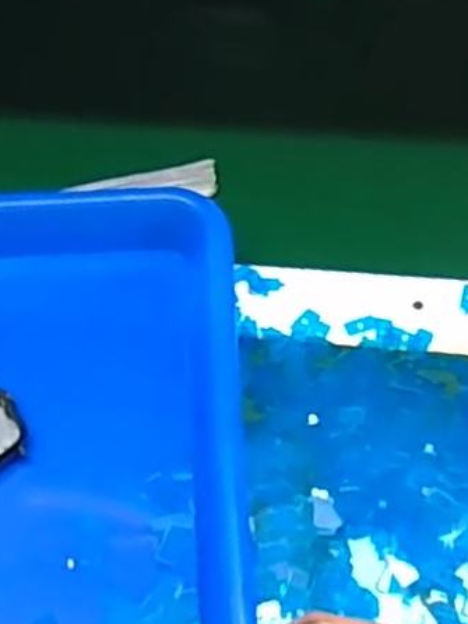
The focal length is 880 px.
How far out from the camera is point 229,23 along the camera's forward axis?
116.3 centimetres

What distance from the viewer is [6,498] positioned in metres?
0.356

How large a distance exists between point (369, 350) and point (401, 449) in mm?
50

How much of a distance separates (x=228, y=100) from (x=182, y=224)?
83.9cm

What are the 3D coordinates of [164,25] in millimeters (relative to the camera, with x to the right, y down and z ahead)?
(-95, -389, 1175)

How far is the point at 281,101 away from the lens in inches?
47.05

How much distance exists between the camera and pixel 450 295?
0.408 metres

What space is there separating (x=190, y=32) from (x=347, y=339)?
0.879m

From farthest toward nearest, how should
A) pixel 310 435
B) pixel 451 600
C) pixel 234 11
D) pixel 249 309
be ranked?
pixel 234 11 > pixel 249 309 > pixel 310 435 > pixel 451 600

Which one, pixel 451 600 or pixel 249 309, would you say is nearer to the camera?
pixel 451 600

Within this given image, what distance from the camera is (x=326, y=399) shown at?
37.9cm

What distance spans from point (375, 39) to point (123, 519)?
945mm

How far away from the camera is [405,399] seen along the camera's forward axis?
0.377 meters

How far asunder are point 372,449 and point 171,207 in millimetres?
140

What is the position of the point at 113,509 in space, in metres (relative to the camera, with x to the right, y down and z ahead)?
(-0.047, 0.078, 0.350)

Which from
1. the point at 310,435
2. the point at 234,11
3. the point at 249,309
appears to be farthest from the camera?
the point at 234,11

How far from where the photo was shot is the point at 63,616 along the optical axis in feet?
1.079

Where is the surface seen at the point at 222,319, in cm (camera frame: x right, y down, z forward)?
(-0.5, 0.3, 37.3)

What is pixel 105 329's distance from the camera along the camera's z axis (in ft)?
1.286

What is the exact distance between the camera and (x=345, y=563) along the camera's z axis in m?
0.339

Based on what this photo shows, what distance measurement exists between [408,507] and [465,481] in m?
0.026

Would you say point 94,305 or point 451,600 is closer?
point 451,600
